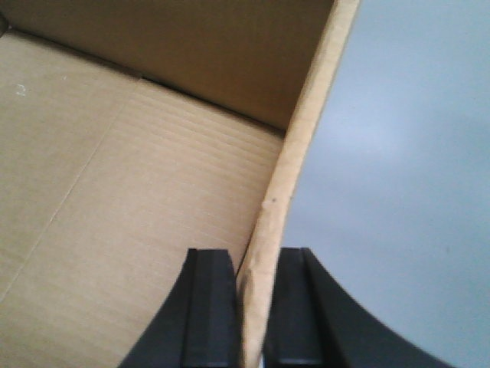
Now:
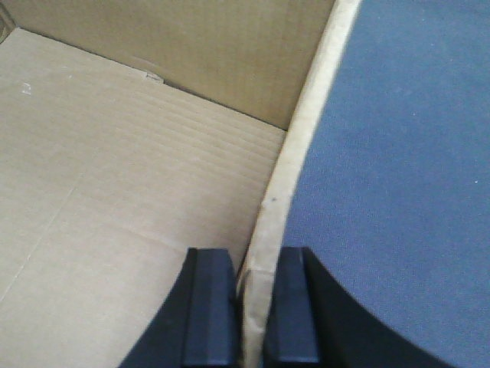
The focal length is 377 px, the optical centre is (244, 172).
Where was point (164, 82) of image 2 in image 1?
[160, 82]
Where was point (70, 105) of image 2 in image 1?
[67, 108]
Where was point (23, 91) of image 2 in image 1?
[17, 93]
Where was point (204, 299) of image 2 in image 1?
on the gripper
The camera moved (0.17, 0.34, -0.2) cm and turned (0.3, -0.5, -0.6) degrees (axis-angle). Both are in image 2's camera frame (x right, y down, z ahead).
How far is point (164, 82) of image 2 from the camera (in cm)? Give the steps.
Match in image 1: (160, 82)
Lens distortion: small
Corrected for the turn = (160, 82) rotated by (-0.3, 0.5, 0.6) degrees = (164, 83)
Shift in y = 83 - 82 = 1 px, too small to triangulate
Depth ≈ 33.3 cm
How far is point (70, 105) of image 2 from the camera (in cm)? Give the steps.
Match in image 1: (67, 108)
Lens distortion: small
Corrected for the turn = (67, 108) rotated by (-0.3, 0.5, 0.6) degrees = (72, 108)
Shift in y = 108 - 105 = 3 px, too small to triangulate
Depth ≈ 32.2 cm
